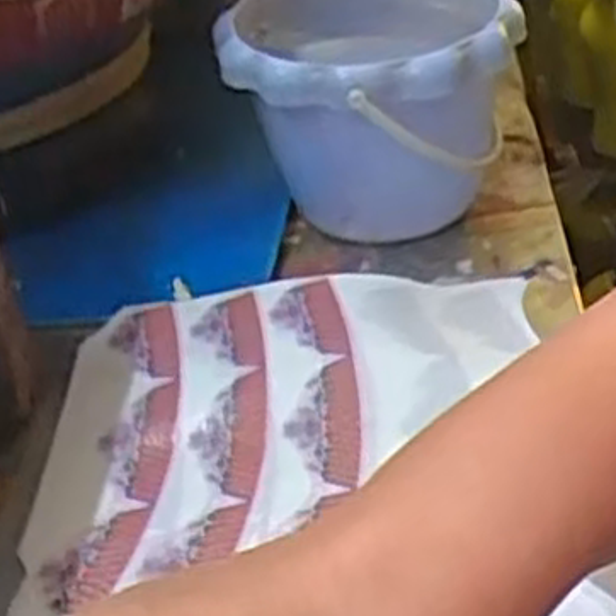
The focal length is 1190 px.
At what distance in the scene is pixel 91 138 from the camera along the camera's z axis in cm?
73.9

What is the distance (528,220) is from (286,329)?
174 millimetres

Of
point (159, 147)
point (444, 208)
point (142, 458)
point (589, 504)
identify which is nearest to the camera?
point (589, 504)

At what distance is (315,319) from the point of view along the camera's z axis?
604 millimetres

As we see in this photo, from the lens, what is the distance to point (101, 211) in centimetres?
77.8

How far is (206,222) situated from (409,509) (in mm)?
557

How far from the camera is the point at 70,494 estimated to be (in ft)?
1.793

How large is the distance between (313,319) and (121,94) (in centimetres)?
21.5

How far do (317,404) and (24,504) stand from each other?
0.136m

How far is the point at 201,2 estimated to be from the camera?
3.163 ft

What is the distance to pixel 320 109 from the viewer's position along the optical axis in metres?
0.612

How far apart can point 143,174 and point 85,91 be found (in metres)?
0.094

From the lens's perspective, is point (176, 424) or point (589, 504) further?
point (176, 424)

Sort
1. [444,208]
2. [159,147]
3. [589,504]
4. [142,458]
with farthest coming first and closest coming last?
[159,147], [444,208], [142,458], [589,504]

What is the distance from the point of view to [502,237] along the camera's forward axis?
2.222ft

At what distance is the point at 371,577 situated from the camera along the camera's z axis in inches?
9.40

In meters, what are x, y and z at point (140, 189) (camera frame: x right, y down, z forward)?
(-0.104, -0.073, 0.790)

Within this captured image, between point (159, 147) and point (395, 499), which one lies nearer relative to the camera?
point (395, 499)

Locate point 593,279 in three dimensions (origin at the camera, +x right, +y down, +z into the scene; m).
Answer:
(0.310, -0.032, 1.281)

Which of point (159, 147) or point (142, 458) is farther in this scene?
point (159, 147)

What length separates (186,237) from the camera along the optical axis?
79.6 centimetres

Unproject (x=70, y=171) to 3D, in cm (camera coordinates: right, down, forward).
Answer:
(-13.8, -7.9, 74.6)

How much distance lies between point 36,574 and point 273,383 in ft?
0.462
